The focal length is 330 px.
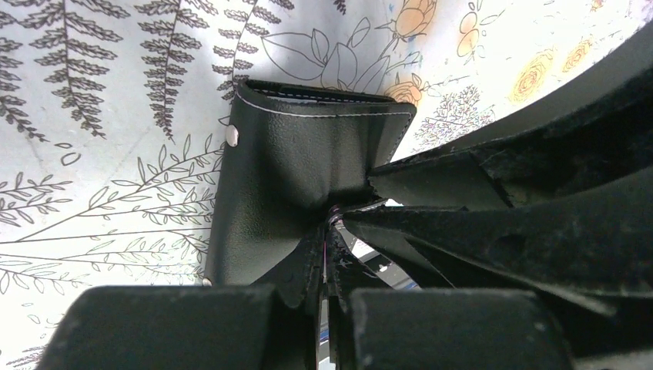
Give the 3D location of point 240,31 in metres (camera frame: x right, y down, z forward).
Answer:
(-0.025, -0.044, 0.093)

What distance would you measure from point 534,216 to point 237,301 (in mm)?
63

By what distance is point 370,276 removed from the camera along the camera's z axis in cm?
8.6

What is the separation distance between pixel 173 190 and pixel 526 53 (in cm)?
18.7

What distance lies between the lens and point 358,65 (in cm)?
12.2

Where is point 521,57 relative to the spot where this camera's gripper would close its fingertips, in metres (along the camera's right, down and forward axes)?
(0.107, -0.089, 0.027)

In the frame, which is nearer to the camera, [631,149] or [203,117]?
[631,149]

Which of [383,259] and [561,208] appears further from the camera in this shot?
[383,259]

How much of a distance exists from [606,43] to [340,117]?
22.2 centimetres

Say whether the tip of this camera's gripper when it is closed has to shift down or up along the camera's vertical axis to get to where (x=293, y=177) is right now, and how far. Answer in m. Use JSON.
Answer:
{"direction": "up", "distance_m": 0.023}

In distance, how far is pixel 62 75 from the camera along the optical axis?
0.078 metres

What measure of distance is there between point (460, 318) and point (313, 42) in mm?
98

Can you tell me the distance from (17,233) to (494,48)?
200mm

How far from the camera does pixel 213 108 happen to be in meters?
0.103

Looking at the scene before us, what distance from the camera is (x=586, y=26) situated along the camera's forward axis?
0.191 m

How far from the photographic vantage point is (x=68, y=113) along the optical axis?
0.083 m

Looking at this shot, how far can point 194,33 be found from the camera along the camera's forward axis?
87 millimetres

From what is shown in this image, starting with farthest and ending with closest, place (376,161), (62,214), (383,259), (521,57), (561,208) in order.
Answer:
(383,259) → (521,57) → (376,161) → (62,214) → (561,208)

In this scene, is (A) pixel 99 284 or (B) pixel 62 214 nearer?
(B) pixel 62 214

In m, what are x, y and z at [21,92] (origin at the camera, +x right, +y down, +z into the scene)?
(-0.071, -0.022, 0.076)

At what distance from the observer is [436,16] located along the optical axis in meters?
0.127

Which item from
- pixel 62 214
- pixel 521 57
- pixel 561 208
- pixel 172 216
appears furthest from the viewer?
pixel 521 57

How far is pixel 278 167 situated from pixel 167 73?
1.71 inches

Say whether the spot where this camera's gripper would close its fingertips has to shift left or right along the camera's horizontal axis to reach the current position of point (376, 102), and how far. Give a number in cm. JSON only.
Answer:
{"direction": "right", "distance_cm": 2.1}

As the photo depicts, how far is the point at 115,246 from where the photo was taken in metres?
0.116

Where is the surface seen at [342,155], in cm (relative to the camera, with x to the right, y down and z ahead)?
(0.5, -1.3, 12.8)

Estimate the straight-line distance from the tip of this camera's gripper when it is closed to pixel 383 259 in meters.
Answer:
0.116
